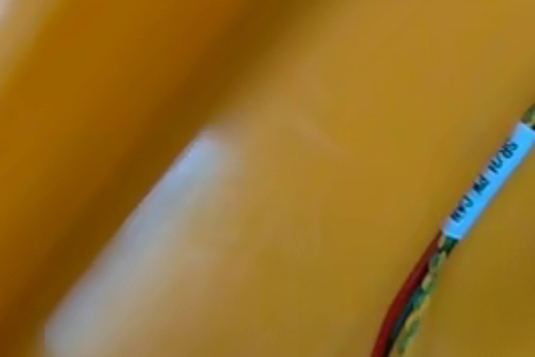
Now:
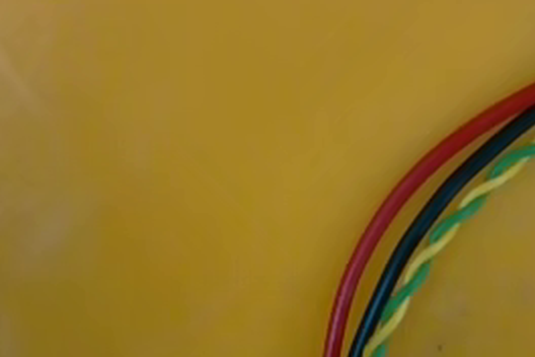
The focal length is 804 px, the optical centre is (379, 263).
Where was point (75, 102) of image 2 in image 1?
out of view
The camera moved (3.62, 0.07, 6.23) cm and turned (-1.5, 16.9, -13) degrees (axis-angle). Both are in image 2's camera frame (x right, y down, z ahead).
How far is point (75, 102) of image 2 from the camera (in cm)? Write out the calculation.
Same point in image 1: out of view, so can't triangulate
Estimated depth ≈ 8.3 cm
